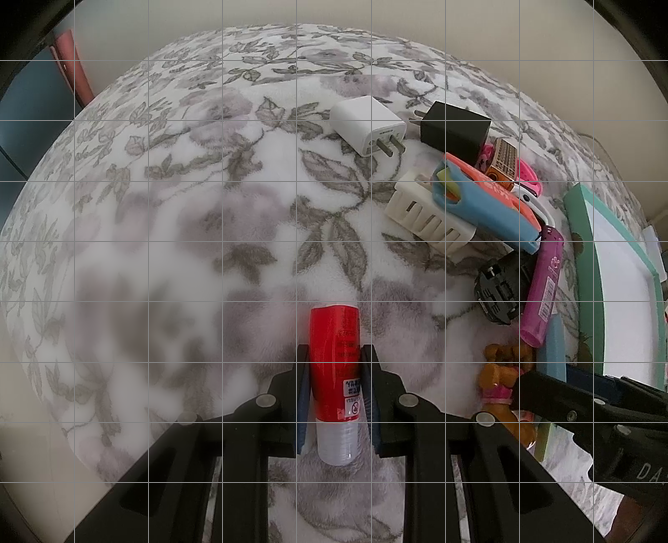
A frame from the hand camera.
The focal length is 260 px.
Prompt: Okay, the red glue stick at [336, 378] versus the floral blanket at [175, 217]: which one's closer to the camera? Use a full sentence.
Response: Between the red glue stick at [336, 378] and the floral blanket at [175, 217], the one that comes first in depth is the red glue stick.

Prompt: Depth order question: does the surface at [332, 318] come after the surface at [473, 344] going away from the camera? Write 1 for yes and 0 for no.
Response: 0

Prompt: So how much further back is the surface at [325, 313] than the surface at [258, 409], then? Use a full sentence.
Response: How much farther the surface at [325, 313] is than the surface at [258, 409] from the camera: 0.034 meters.

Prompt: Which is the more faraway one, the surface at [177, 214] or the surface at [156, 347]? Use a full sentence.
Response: Between the surface at [177, 214] and the surface at [156, 347], the greater distance from the camera belongs to the surface at [177, 214].

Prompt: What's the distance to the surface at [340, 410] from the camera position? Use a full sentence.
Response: The surface at [340, 410] lies at roughly 0.100 meters from the camera.

